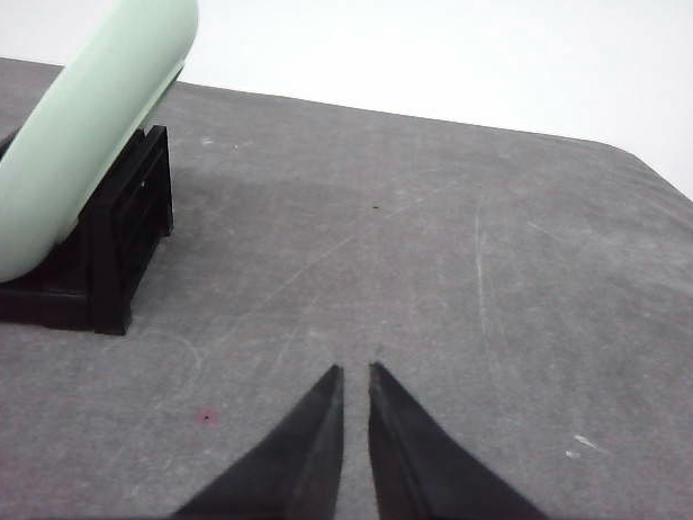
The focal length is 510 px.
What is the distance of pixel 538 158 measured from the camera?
63.2 cm

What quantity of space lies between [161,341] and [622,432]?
10.14 inches

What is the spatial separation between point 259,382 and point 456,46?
21.12 inches

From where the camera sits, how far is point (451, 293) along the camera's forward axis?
1.190ft

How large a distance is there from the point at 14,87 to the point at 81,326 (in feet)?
1.405

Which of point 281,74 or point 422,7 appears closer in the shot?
point 422,7

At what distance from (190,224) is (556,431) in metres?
0.285

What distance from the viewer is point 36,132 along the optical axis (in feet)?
0.629

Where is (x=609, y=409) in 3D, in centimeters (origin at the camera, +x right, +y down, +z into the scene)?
(14.9, 8.5, 28.8)

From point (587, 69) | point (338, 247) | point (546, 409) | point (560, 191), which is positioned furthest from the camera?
point (587, 69)

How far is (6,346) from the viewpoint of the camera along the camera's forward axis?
0.267m

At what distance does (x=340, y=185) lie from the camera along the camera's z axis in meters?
0.486

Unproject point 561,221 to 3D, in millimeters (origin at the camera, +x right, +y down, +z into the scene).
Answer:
(208, -38, 489)

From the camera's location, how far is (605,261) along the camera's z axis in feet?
1.421

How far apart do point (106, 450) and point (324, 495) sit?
0.176 metres

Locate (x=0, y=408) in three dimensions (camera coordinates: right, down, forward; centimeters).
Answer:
(-15.8, 6.8, 23.6)

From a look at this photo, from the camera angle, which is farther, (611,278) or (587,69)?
(587,69)

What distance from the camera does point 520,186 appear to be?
54.7 cm

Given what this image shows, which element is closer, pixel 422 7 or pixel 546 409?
pixel 546 409

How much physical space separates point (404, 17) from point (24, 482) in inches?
23.92

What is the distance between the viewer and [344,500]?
0.728 feet

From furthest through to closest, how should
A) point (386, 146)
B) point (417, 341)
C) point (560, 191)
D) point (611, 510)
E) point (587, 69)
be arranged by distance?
point (587, 69) → point (386, 146) → point (560, 191) → point (417, 341) → point (611, 510)

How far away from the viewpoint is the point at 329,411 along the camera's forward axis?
9.8cm
